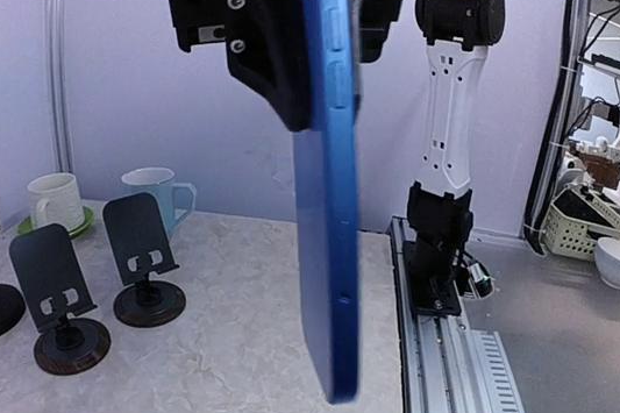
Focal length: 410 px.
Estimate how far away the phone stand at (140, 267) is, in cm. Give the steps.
Physical size ≈ 15.4 cm
Opposite edges: (123, 198), (155, 326)
Apparent size = √((155 − 123)² + (326 − 198)²) = 132 px
Depth = focal length × physical size ÷ apparent size = 410 × 15.4 ÷ 132 = 47.8 cm
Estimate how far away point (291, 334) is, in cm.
47.3
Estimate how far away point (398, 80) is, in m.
0.67
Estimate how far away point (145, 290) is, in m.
0.50
